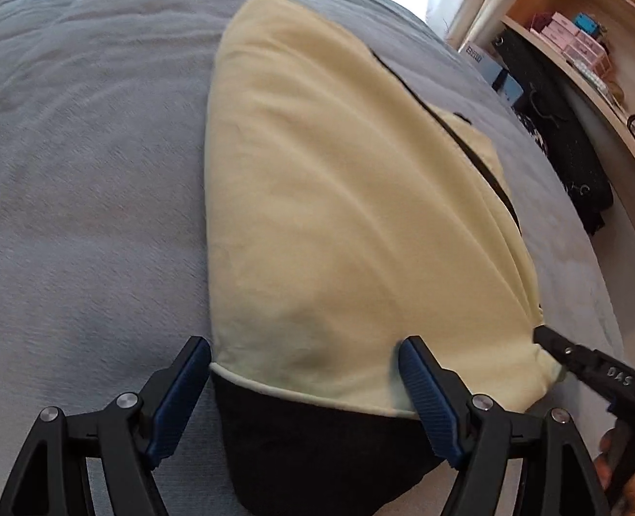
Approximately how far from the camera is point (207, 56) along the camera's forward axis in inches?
8.71

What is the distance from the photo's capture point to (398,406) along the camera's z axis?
4.07 inches

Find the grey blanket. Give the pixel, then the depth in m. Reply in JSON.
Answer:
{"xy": [60, 188], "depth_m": 0.121}

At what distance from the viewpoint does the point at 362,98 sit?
173 millimetres

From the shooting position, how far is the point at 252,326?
104mm

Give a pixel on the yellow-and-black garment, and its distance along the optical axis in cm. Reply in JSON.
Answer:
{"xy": [341, 207], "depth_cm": 12.6}

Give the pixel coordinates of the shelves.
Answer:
(634, 40)

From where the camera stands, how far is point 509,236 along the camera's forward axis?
0.189 m

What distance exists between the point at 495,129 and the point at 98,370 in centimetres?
60.2

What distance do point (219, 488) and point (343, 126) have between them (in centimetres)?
17.8

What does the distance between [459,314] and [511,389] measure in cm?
6.0

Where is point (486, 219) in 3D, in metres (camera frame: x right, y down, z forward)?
(0.114, -0.027, 0.177)

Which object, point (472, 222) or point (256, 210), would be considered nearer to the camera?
point (256, 210)

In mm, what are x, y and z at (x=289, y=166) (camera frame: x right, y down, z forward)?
(-12, -40, 125)

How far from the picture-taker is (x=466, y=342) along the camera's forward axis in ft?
0.451

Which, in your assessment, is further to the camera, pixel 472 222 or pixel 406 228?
pixel 472 222

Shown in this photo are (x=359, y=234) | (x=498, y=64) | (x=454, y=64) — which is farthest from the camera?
(x=498, y=64)

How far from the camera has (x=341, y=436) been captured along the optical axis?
97 mm

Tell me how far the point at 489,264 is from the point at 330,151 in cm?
11.5

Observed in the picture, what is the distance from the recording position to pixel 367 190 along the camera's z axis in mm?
137
